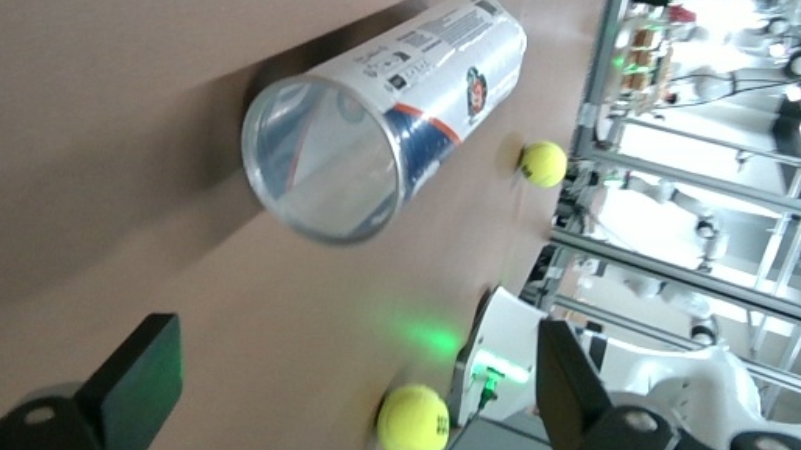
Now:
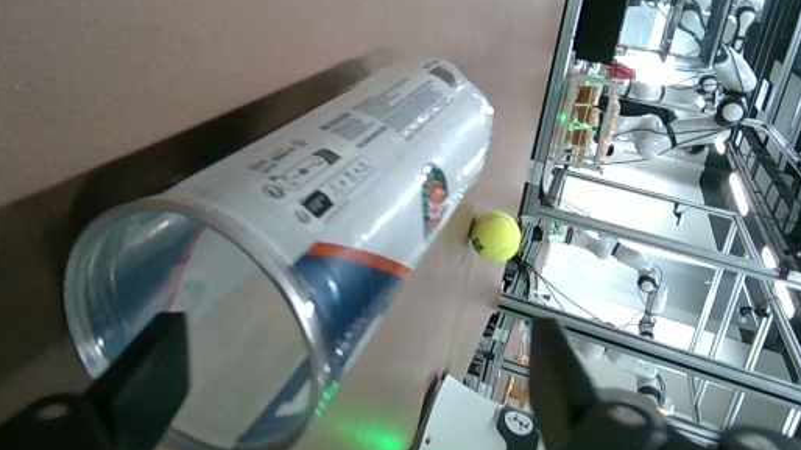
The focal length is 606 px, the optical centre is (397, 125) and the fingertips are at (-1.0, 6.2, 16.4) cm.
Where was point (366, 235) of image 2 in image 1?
[429, 106]
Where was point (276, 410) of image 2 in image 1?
[371, 220]
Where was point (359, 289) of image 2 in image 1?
[425, 138]
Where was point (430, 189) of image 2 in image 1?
[473, 84]
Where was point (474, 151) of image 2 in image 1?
[511, 67]
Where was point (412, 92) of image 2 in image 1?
[461, 18]
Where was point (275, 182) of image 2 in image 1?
[370, 68]
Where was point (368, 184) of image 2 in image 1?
[429, 74]
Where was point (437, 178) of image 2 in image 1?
[478, 78]
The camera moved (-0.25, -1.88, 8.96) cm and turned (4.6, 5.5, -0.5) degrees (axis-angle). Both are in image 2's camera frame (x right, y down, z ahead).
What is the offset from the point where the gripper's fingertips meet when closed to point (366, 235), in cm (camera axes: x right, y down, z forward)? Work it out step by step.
In image 1: (429, 106)
Lens distortion: small
Without the rotation = (429, 106) rotated by (-4.6, -5.5, 0.5) degrees = (371, 155)
Disparity in y = 155 - 235 = -80 px
Pixels from centre = 155 - 125 = 30 px
Depth = (focal length * move down - pixels from centre * move ahead) / disparity = (606 * (-1.88) - 30 * 8.96) / (-80) = (-1139.28 - 268.8) / (-80) = -1408.08 / (-80) = 17.6 cm
Right of the camera = (x - centre x) * depth / focal length = (366 - 397) * 17.6 / 606 = -0.9 cm
Down from the camera = (y - centre y) * depth / focal length = (235 - 125) * 17.6 / 606 = 3.2 cm
From the fingertips = (right, down, depth) - fingertips = (-0.9, 3.2, 17.6) - (-1.0, 6.2, 16.4) = (0.1, -3.0, 1.2) cm
Would closing now pinch that exact spot? no
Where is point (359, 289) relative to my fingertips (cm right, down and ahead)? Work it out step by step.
In image 1: (425, 138)
Lens distortion: small
Without the rotation = (425, 138) rotated by (-4.6, -5.5, 0.5) degrees = (366, 187)
Disparity in y = 187 - 289 = -102 px
Pixels from centre = 187 - 125 = 62 px
Depth = (focal length * move down - pixels from centre * move ahead) / disparity = (606 * (-1.88) - 62 * 8.96) / (-102) = (-1139.28 - 555.52) / (-102) = -1694.8 / (-102) = 16.6 cm
Right of the camera = (x - centre x) * depth / focal length = (359 - 397) * 16.6 / 606 = -1.0 cm
Down from the camera = (y - centre y) * depth / focal length = (289 - 125) * 16.6 / 606 = 4.5 cm
From the fingertips = (right, down, depth) - fingertips = (-1.0, 4.5, 16.6) - (-1.0, 6.2, 16.4) = (0.0, -1.7, 0.2) cm
Would closing now pinch that exact spot? maybe
